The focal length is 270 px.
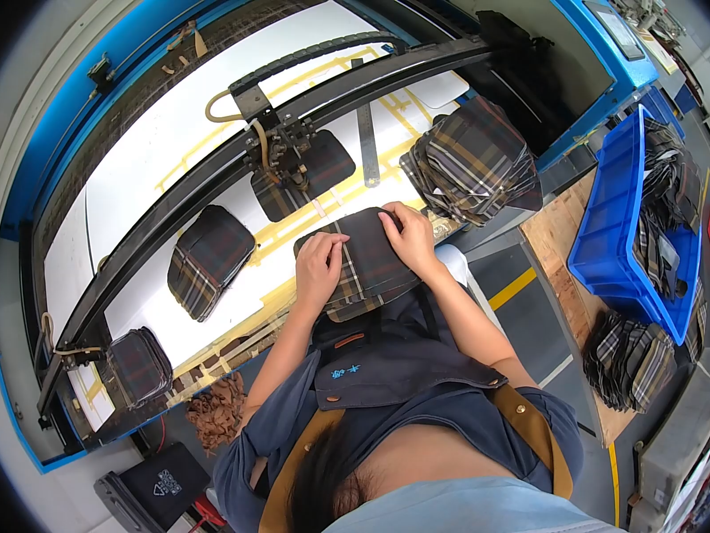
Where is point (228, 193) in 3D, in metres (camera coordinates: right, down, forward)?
(-0.268, -0.151, 0.519)

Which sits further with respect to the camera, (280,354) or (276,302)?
(276,302)

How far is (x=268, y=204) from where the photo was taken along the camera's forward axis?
0.51m

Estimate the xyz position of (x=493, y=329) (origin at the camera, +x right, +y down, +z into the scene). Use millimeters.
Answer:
(232, 107, 409)

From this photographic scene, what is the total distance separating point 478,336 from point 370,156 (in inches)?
15.11

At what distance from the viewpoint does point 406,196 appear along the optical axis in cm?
49.0

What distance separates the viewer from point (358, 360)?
1.142ft

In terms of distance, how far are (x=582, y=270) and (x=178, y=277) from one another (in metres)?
0.86

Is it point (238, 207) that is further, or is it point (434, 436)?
point (238, 207)

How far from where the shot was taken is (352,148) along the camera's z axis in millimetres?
507

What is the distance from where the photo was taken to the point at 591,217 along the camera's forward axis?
0.46 meters

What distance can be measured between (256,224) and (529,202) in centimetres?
54.4

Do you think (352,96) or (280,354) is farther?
(280,354)

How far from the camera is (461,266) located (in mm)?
726

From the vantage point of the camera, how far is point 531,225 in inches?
19.23

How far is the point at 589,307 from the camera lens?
46.1 cm

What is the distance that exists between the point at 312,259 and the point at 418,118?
36.5 cm

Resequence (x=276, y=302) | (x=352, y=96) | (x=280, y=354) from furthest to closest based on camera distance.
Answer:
(x=276, y=302) → (x=280, y=354) → (x=352, y=96)

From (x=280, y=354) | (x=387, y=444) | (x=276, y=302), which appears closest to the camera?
(x=387, y=444)

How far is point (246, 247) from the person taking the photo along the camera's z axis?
47.7 cm

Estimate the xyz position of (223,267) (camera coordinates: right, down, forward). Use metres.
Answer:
(-0.239, 0.002, 0.455)

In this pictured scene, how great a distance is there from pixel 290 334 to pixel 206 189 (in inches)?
10.56

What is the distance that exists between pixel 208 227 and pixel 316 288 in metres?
0.25
